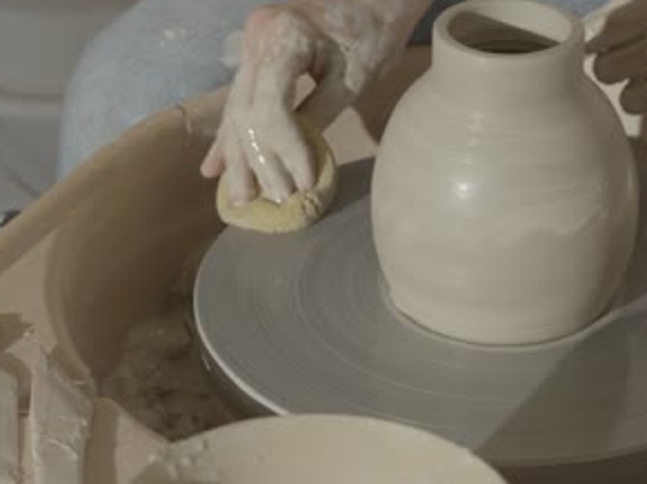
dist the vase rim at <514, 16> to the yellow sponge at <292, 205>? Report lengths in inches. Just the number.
7

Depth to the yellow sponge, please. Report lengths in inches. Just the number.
49

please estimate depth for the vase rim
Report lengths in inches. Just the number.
46

